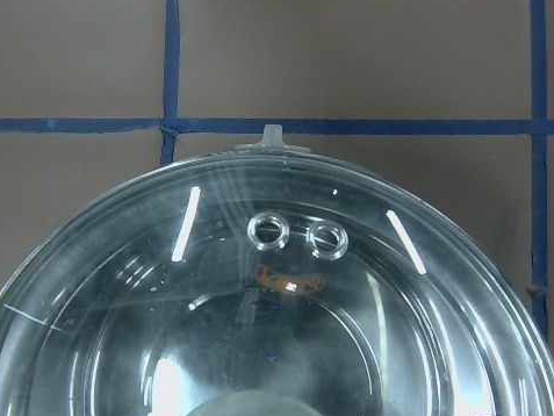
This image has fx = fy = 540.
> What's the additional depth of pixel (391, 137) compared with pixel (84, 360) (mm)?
97
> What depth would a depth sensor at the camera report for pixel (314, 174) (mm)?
225
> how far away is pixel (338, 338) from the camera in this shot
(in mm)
298
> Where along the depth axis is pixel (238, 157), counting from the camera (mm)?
221
